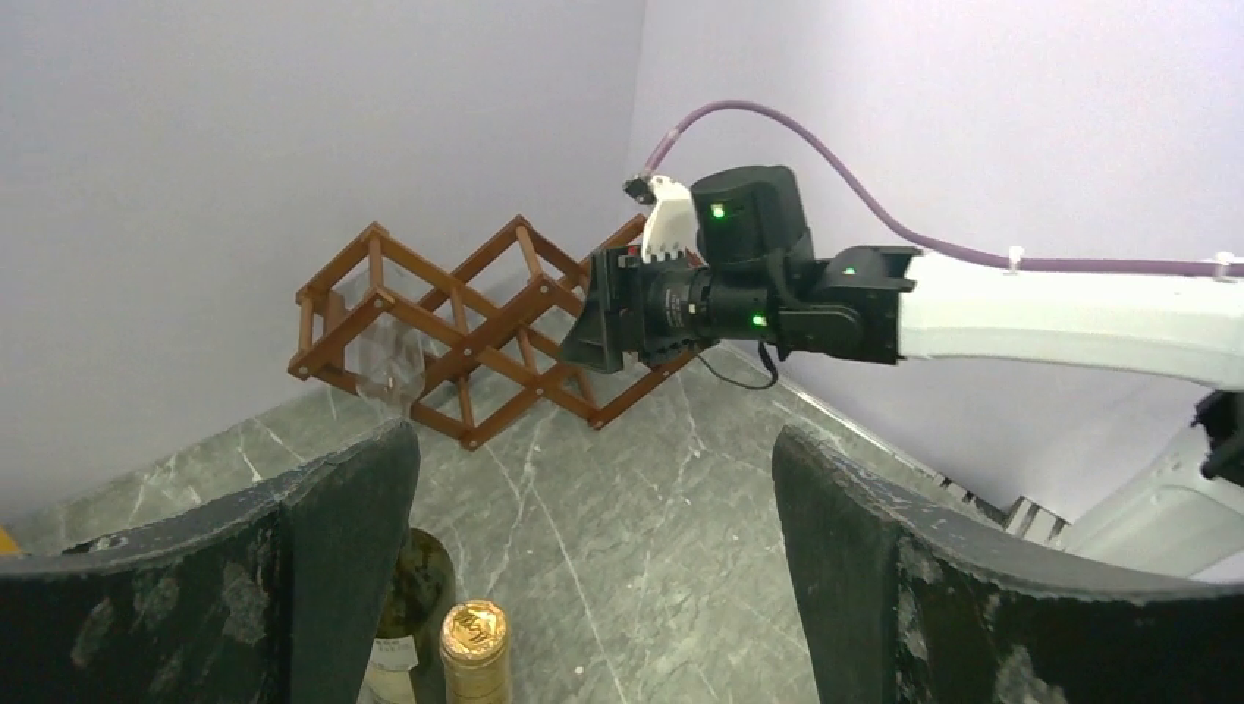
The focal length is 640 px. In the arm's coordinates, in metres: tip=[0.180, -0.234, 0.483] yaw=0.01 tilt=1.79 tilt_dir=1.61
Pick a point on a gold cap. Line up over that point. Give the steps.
Gold cap: at (473, 643)
Spot straight below the gripper: below the picture
Offset right in the picture ≈ -0.036 m
Offset up in the picture ≈ 0.024 m
Picture right, in the arm's axes = (cos(yaw), sin(yaw)) = (cos(0.01), sin(0.01)) = (1.000, 0.010)
Picture up, in the arm's axes = (-sin(yaw), cos(yaw)) = (-0.010, 1.000)
Move = offset right × picture right + offset up × picture up = -0.036 × (1.000, 0.010) + 0.024 × (-0.010, 1.000) = (-0.036, 0.024) m
New position = tip + move = (0.180, -0.234) + (-0.036, 0.024) = (0.144, -0.210) m
Distance to move = √((-0.036)² + 0.024²) = 0.043 m
Lined up to begin with (within 0.02 m)? 0.043 ≥ 0.02, so no
